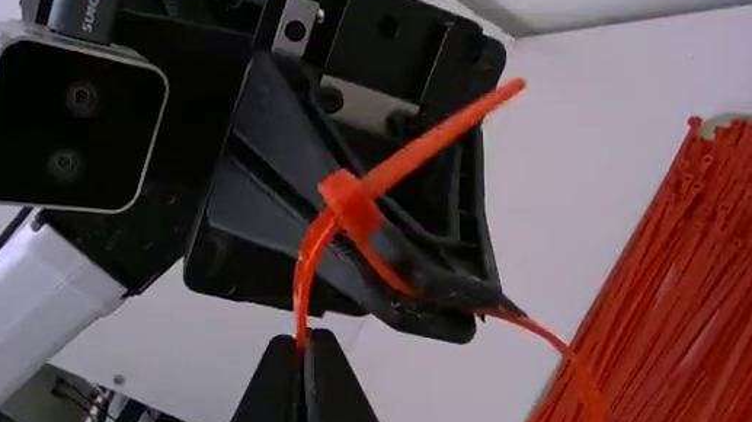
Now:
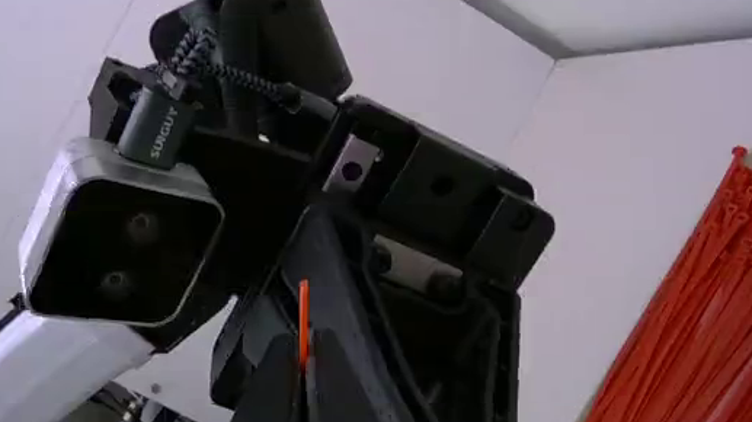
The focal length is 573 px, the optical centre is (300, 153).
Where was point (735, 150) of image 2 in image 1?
[691, 121]
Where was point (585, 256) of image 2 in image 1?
[548, 231]
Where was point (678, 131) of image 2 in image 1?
[637, 105]
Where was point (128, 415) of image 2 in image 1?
[95, 409]
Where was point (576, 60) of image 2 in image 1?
[538, 38]
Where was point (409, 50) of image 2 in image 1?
hidden
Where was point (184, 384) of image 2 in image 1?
[148, 374]
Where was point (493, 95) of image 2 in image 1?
hidden
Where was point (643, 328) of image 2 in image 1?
[605, 298]
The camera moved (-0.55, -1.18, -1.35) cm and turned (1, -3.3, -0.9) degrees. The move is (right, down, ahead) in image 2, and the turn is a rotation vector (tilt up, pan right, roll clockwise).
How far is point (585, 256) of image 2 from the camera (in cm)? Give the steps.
In image 1: (548, 231)
Lens distortion: small
With the camera's turn undone = (548, 231) rotated by (-1, 3.3, 0.9) degrees = (588, 248)
Disparity in y = 248 − 256 = -8 px, too small to triangulate
Estimated depth ≈ 61.5 cm
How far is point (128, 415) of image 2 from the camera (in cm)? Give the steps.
In image 1: (95, 409)
Lens distortion: small
With the camera's turn undone = (95, 409) rotated by (-1, 3.3, 0.9) degrees = (126, 413)
Disparity in x = 126 − 128 = -2 px, too small to triangulate
Estimated depth ≈ 197.0 cm
